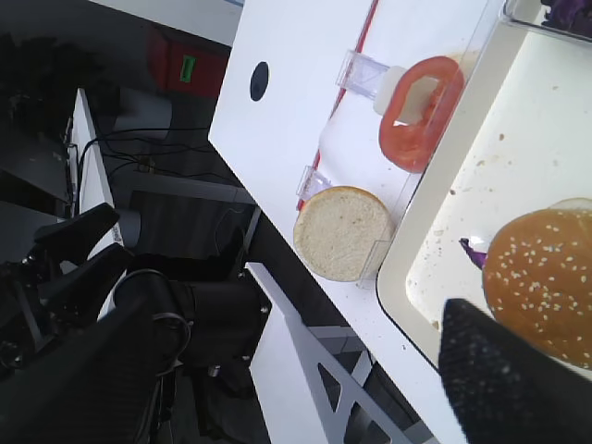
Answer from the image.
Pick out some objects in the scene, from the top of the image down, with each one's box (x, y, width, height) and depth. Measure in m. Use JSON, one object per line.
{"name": "clear plastic container", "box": [501, 0, 91, 42], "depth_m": 0.266}
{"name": "beige plastic tray", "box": [377, 23, 198, 342], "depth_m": 0.367}
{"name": "red box", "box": [148, 28, 80, 70], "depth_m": 1.709}
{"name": "red tomato slice", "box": [379, 56, 85, 117], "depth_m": 0.360}
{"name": "sesame burger bun", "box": [293, 187, 102, 94], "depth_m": 0.389}
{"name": "sesame burger bun", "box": [483, 200, 109, 169], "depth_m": 0.228}
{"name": "purple cabbage piece", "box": [460, 238, 27, 31], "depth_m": 0.287}

